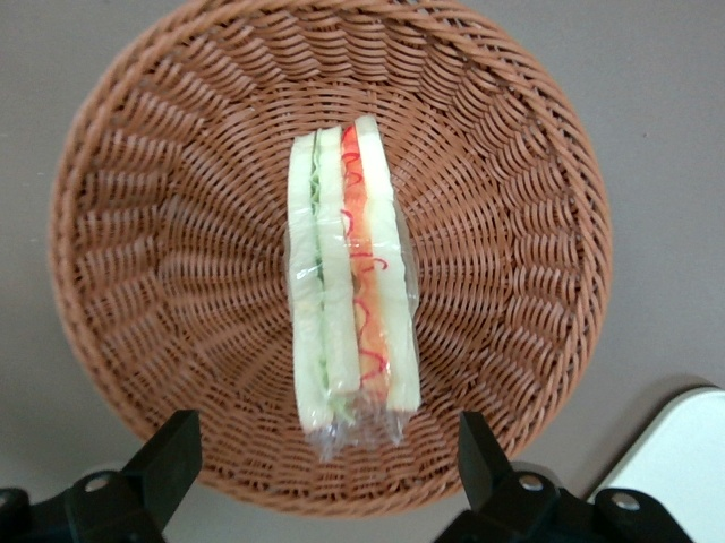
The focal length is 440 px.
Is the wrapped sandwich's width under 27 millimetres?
no
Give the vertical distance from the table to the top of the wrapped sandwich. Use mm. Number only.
129
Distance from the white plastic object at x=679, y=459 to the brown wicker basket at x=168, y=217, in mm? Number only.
383
